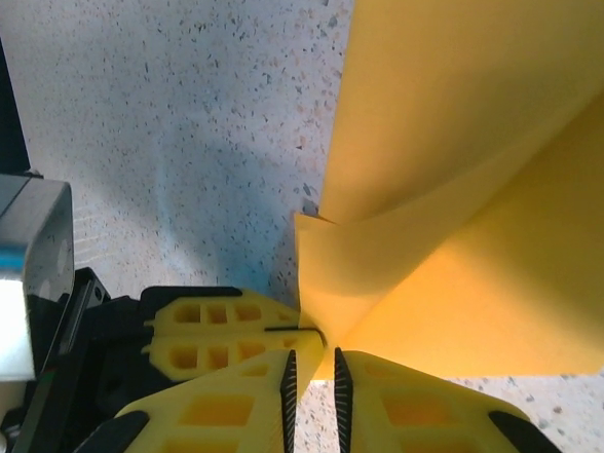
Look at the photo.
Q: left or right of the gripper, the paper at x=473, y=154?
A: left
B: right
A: B: right
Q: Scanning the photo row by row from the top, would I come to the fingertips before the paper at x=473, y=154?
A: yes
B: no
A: B: no
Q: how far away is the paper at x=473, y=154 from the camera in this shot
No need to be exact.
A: 4 in
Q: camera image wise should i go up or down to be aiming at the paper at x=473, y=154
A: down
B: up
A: B: up
